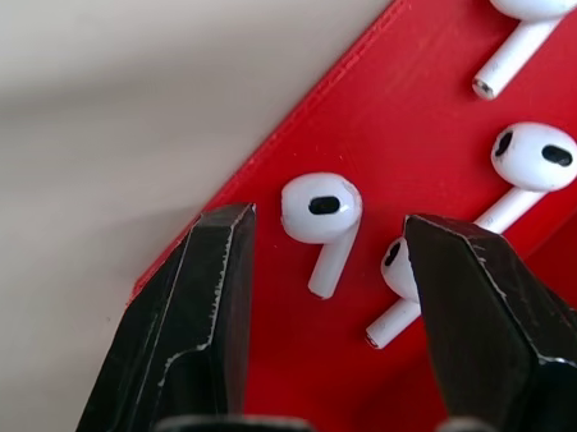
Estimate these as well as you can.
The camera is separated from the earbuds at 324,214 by 4 in.
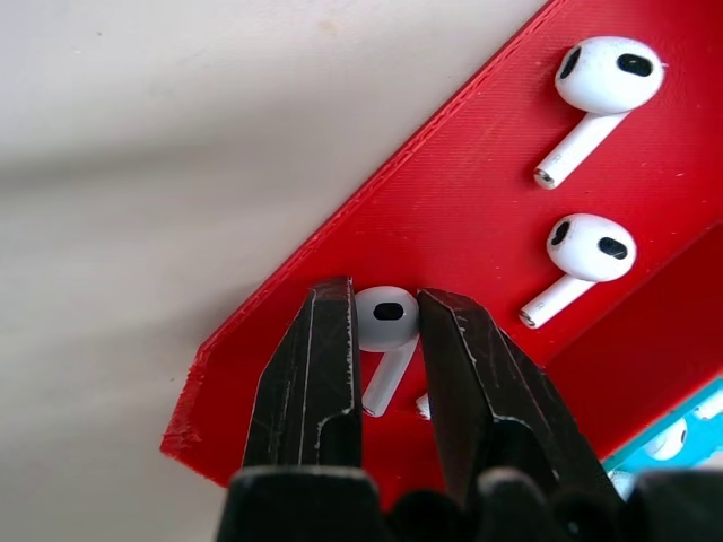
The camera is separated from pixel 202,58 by 3 in.
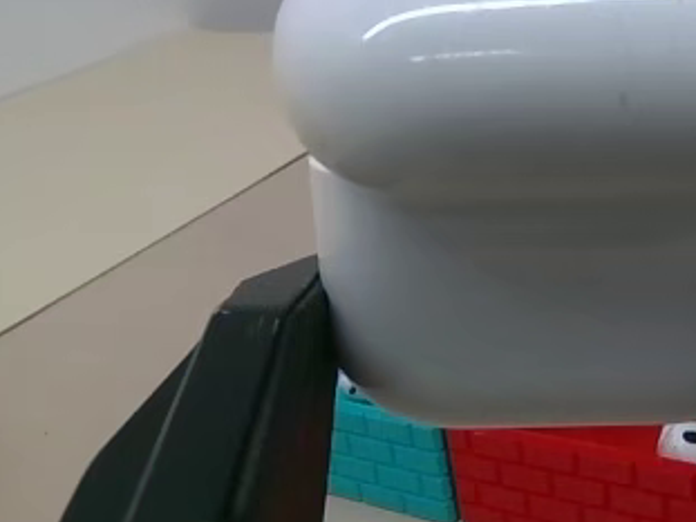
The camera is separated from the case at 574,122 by 3 in.
